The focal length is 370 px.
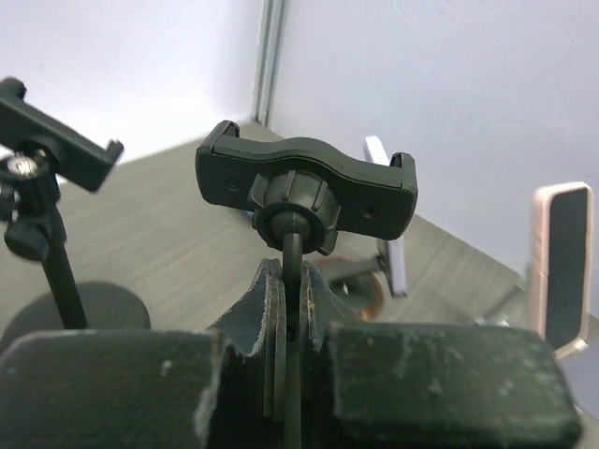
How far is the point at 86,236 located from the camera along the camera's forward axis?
40.1 centimetres

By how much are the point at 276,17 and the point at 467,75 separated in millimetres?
328

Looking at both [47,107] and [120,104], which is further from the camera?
[120,104]

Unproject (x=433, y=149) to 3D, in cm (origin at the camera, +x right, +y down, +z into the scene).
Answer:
(19.7, -11.4, 53.9)

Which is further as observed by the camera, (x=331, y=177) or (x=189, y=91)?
(x=189, y=91)

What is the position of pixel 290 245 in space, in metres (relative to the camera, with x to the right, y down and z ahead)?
(-0.003, 0.006, 0.115)

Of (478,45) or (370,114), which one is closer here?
(478,45)

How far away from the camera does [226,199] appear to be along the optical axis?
133 mm

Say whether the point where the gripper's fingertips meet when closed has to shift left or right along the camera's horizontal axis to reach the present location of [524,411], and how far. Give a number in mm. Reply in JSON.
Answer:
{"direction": "right", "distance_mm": 22}

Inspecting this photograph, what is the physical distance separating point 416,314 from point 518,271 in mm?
224

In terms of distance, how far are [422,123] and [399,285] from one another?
0.29 m

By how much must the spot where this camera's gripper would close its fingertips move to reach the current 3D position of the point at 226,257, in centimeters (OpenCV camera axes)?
(-8.0, 1.7, 26.7)

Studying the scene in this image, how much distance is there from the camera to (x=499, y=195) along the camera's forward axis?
50.6 cm

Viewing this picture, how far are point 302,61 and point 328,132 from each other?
128 mm

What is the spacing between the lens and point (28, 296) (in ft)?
1.10

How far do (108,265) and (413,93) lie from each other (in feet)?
1.49

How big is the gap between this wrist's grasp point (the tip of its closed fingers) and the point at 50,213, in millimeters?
164

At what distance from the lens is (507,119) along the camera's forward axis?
0.46 metres

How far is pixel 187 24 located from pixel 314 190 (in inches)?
20.37

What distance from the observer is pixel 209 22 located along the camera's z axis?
21.48 inches

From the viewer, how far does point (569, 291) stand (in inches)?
12.49

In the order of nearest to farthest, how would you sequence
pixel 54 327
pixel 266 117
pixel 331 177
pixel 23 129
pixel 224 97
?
pixel 331 177 < pixel 23 129 < pixel 54 327 < pixel 224 97 < pixel 266 117

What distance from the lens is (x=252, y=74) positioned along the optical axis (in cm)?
66.9

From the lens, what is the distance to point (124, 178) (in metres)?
0.49

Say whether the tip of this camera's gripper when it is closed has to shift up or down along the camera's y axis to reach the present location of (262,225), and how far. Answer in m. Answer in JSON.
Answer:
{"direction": "up", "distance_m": 0.018}

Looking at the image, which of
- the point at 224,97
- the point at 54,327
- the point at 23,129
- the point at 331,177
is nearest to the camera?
the point at 331,177

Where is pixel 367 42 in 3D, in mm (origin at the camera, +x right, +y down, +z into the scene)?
(99, -272, 540)
